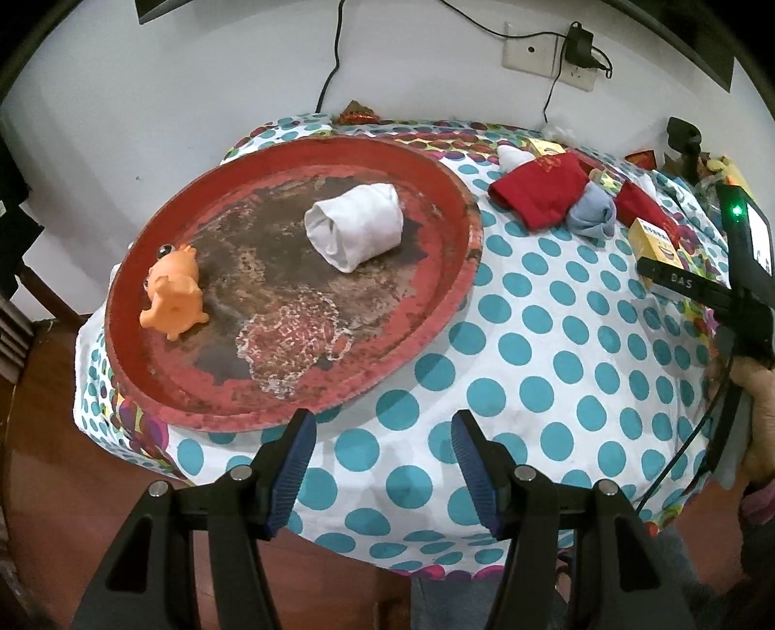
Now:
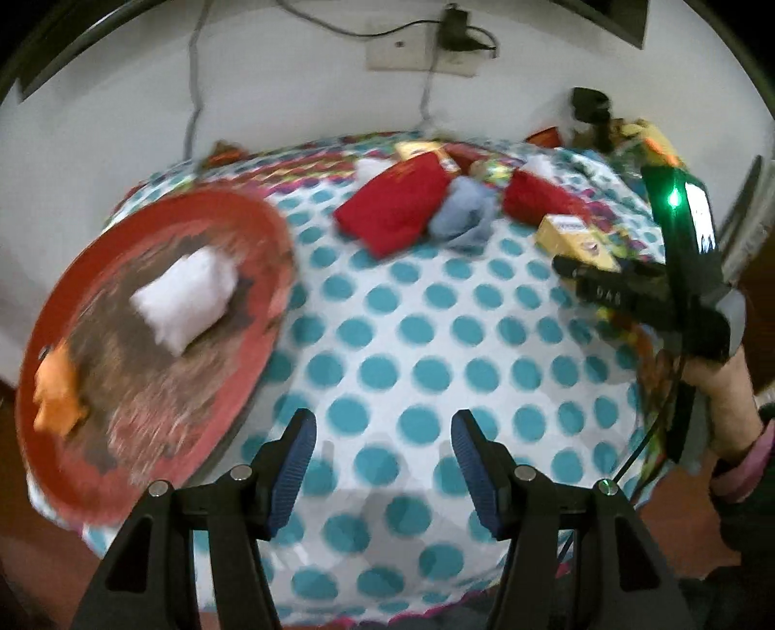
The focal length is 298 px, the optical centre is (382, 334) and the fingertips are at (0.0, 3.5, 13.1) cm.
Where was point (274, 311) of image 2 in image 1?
[474, 245]
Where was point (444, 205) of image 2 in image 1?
[580, 200]
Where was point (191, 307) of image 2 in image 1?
[377, 229]
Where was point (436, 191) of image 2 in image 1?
[575, 186]
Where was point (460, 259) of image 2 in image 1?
[589, 246]
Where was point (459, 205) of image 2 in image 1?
[593, 203]
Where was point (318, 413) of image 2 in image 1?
[489, 343]
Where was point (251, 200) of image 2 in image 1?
[419, 154]
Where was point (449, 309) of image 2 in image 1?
[584, 283]
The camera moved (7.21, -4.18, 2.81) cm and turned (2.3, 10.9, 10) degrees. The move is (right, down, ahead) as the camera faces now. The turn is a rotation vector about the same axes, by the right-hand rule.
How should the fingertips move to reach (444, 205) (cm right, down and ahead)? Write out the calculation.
Match in image 1: (580, 200)
Lens distortion: too large to triangulate
Estimated depth ≈ 22.5 cm
Right of the camera ≈ 5.1 cm
Down from the camera ≈ -10.6 cm
From the fingertips = (right, down, depth) − fingertips = (5.1, -10.6, 22.5) − (0.0, 3.5, 13.1) = (5.1, -14.1, 9.4) cm
Between the fingers? no
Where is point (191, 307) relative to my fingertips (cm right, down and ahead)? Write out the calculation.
Match in image 1: (377, 229)
Lens distortion: too large to triangulate
Estimated depth ≈ 16.4 cm
Right of the camera ≈ -12.4 cm
Down from the camera ≈ -1.7 cm
From the fingertips = (right, down, depth) − fingertips = (-12.4, -1.7, 16.4) − (0.0, 3.5, 13.1) = (-12.4, -5.2, 3.3) cm
Between the fingers? no
